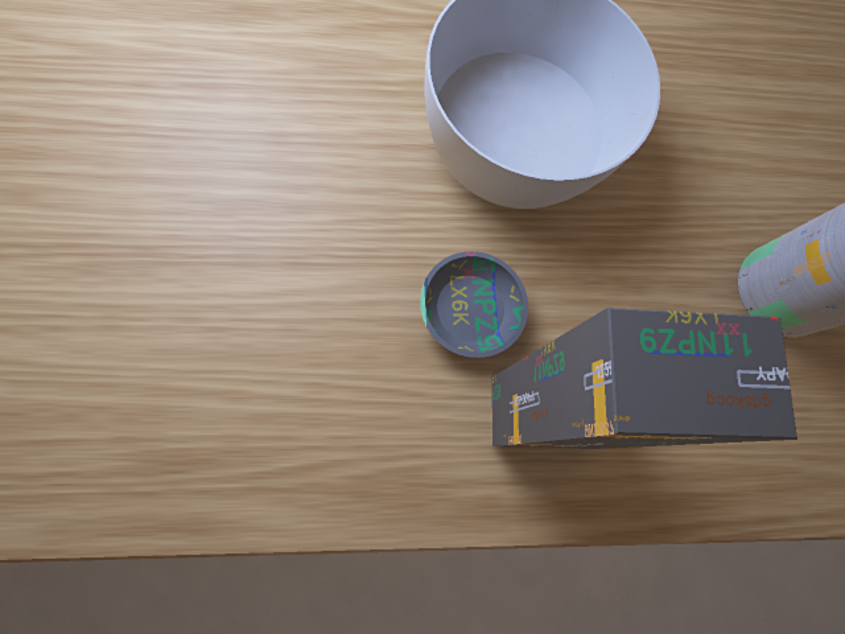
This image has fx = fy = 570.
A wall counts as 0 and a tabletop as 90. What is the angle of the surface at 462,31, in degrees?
10
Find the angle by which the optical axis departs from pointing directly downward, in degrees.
16
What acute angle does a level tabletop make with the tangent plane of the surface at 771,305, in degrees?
90
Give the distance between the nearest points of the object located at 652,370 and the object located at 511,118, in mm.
117
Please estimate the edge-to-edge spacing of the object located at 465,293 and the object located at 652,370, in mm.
13
